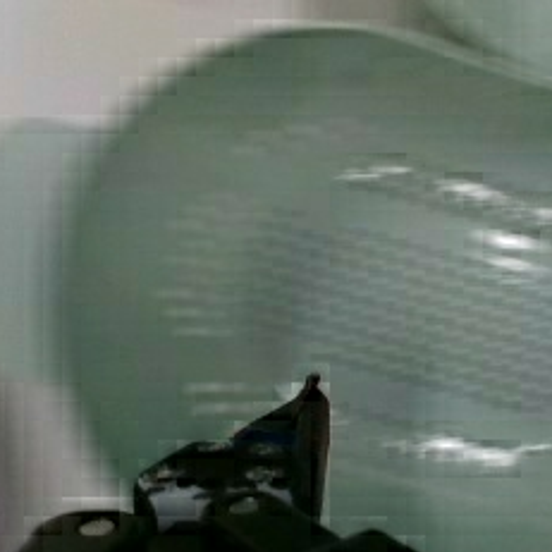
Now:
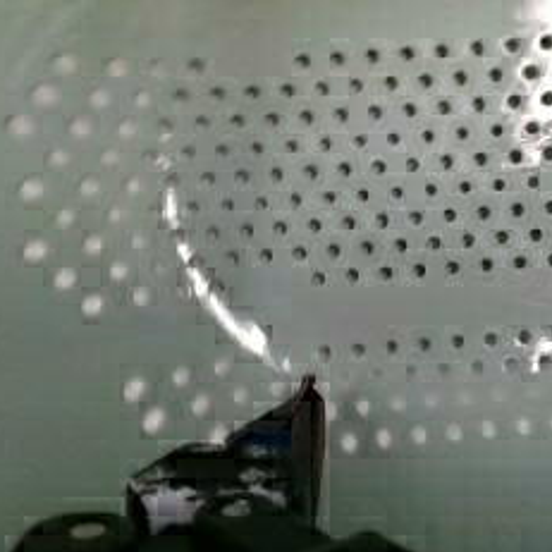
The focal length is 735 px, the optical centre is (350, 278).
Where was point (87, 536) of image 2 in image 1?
on the gripper
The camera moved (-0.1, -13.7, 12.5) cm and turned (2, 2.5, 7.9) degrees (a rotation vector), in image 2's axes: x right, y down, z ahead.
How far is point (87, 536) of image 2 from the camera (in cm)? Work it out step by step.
Match in image 1: it moves with the camera, so can't triangulate
Depth ≈ 9.5 cm
